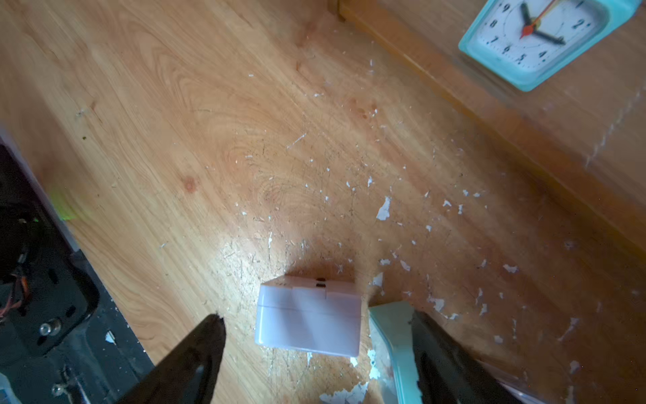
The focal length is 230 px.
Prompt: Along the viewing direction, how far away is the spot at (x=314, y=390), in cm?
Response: ~18.0 centimetres

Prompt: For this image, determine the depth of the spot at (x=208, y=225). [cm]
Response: ~20.2 centimetres

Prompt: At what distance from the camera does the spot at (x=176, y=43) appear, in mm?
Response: ~225 millimetres

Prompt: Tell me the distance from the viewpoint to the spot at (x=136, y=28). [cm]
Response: ~23.2 centimetres

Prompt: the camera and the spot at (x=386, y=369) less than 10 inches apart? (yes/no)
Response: Yes

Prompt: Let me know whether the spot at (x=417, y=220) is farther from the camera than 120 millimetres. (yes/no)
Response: Yes

